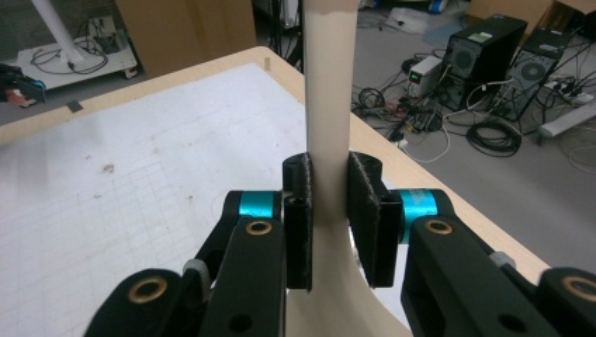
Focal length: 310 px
depth of the spatula handle at pixel (328,106): 9.3 cm.
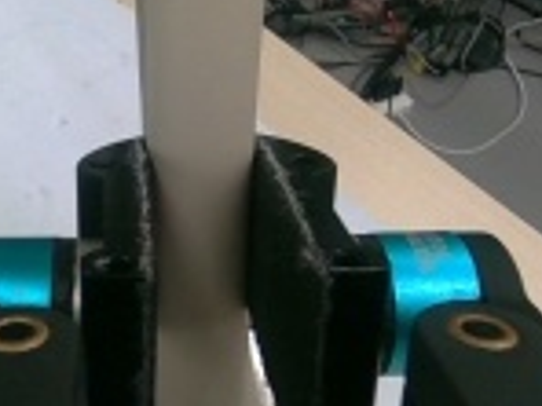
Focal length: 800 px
depth of the pale handle at pixel (203,16): 9.0 cm.
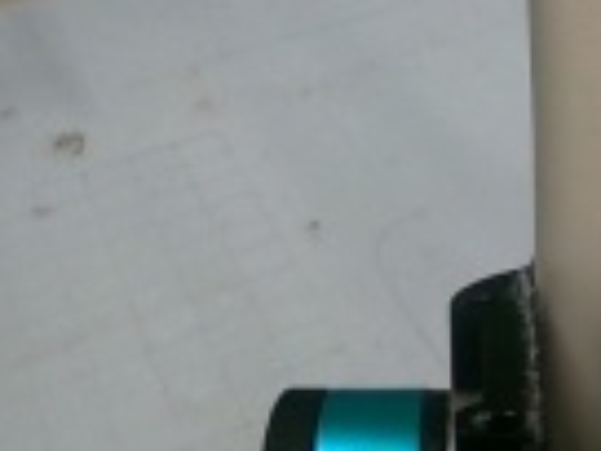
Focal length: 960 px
depth of the spatula at pixel (589,121): 9.0 cm.
